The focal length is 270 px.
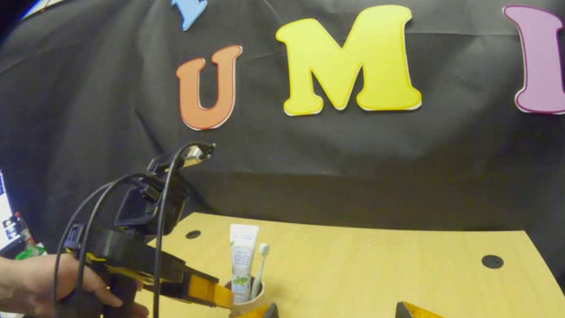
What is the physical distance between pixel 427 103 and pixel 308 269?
1.636 feet

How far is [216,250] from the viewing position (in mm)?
647

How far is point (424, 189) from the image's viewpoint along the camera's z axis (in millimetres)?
543

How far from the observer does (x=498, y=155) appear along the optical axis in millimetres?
431

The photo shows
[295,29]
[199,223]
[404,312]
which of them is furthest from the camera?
[199,223]

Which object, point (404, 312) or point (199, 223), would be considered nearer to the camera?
point (404, 312)

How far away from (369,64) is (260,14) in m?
0.412

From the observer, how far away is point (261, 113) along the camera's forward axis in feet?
2.488

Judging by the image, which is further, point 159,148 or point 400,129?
point 159,148

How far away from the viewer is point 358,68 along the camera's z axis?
1.931ft

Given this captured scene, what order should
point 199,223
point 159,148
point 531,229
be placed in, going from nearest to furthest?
point 531,229
point 199,223
point 159,148

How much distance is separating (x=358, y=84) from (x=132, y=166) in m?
0.981

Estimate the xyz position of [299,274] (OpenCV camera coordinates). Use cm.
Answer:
(2.7, 27.5, 50.1)

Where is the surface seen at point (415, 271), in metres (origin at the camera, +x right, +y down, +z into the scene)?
(0.260, 0.254, 0.423)

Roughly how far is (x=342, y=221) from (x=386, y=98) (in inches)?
15.02

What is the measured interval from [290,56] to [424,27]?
1.192ft

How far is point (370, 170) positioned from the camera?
1.975 ft

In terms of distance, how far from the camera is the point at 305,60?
0.664 meters

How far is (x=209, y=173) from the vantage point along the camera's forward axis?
85.8 cm

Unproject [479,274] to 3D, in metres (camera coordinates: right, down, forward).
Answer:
(0.382, 0.251, 0.353)

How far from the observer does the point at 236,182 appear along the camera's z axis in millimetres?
806

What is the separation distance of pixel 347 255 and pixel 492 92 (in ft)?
1.762

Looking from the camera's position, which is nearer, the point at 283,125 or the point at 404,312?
the point at 404,312
